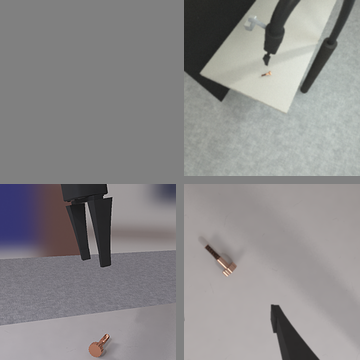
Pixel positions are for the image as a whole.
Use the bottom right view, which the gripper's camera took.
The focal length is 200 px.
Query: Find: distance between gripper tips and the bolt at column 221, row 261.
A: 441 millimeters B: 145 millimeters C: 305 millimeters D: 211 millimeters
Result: B
